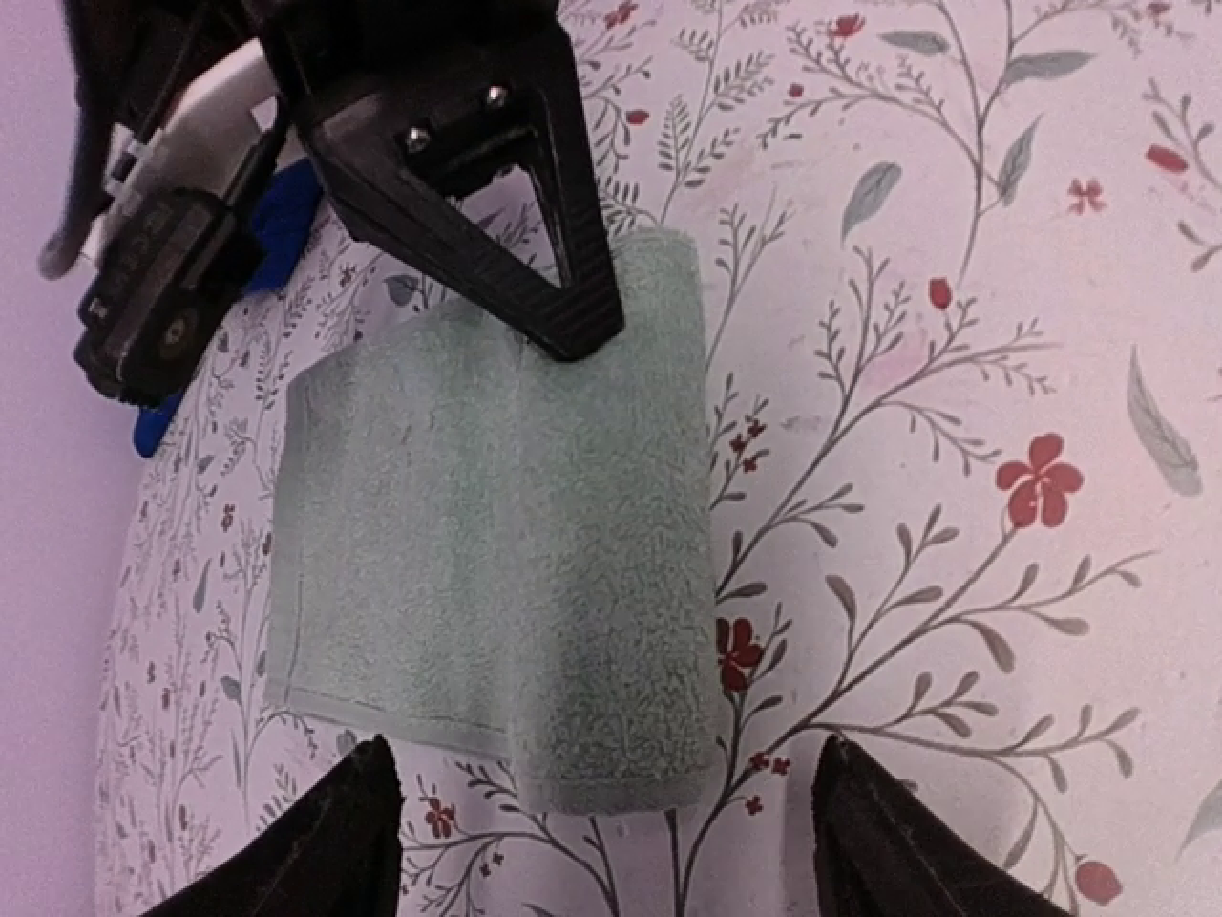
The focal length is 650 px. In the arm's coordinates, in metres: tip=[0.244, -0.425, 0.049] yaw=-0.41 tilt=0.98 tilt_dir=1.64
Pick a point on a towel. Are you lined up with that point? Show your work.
Towel: at (443, 511)
Going straight down, the gripper lands at: (672, 767)
Error right in the picture: about -0.079 m
Error up in the picture: about 0.066 m
Picture right, in the arm's axes = (cos(yaw), sin(yaw)) = (cos(-0.41), sin(-0.41)) = (0.917, -0.399)
Picture up, in the arm's axes = (-sin(yaw), cos(yaw)) = (0.399, 0.917)
Move = error right * picture right + error up * picture up = -0.079 * (0.917, -0.399) + 0.066 * (0.399, 0.917) = (-0.046, 0.092) m
Goal = tip + move = (0.244, -0.425) + (-0.046, 0.092) = (0.198, -0.333) m
Distance to move = sqrt((-0.046)^2 + 0.092^2) = 0.103 m
Lined up (within 0.02 m)? 0.103 >= 0.02, so no
